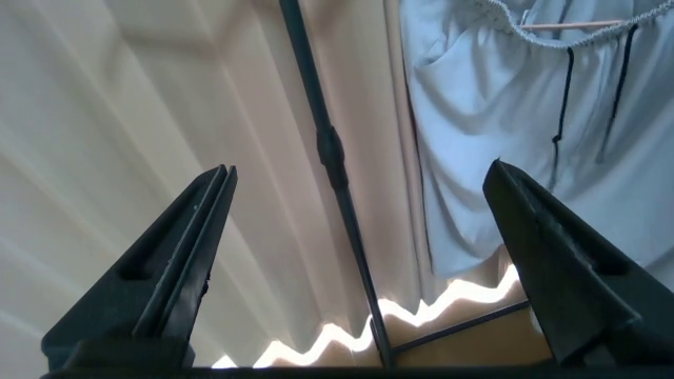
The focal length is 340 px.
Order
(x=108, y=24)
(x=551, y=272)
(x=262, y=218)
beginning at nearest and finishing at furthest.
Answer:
(x=551, y=272) < (x=108, y=24) < (x=262, y=218)

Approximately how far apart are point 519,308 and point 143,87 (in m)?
1.131

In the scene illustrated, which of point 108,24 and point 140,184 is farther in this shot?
point 140,184

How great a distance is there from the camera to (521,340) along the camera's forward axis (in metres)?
0.985

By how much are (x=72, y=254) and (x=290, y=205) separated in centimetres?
45.2

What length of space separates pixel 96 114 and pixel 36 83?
0.265 feet

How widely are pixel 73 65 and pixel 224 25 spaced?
0.749 feet

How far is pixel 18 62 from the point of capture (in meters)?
0.470

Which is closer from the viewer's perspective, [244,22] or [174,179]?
[244,22]

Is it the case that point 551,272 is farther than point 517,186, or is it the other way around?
point 517,186

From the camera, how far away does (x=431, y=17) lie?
1.728ft

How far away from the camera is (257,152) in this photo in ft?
2.183

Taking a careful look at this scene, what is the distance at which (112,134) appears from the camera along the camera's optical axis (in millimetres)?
576

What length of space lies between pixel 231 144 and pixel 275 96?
0.130 meters

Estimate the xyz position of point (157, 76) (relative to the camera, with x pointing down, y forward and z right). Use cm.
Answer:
(-16.6, 50.5, -25.8)

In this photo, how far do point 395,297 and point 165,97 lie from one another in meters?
0.850

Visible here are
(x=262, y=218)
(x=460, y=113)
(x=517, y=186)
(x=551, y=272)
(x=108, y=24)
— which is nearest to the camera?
(x=551, y=272)

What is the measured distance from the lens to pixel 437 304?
1086 millimetres

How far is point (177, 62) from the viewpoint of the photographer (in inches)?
20.16

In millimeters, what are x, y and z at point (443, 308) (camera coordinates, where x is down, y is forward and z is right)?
(379, 1081, 350)

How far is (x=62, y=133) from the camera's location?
1.771 feet

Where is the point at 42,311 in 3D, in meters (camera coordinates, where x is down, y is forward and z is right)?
(0.284, 0.789, -0.670)

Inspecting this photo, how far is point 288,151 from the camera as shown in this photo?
2.126 ft
